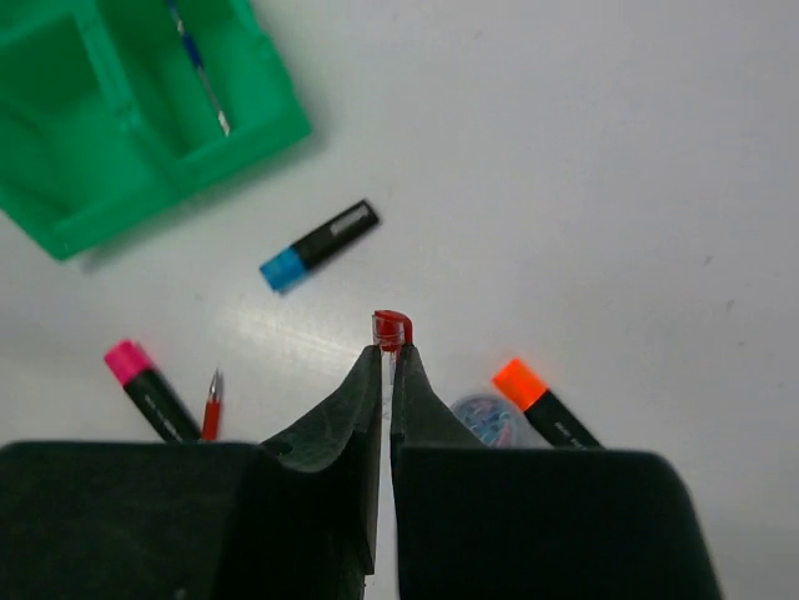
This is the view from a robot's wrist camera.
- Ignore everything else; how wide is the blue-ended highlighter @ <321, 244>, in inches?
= 1.1
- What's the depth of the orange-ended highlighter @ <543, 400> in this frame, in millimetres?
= 343
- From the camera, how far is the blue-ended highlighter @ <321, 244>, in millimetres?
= 395
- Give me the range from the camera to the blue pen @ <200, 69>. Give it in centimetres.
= 43.1
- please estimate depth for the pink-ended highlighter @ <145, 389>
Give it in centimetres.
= 38.0
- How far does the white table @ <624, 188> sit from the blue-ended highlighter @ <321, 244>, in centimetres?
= 24.8
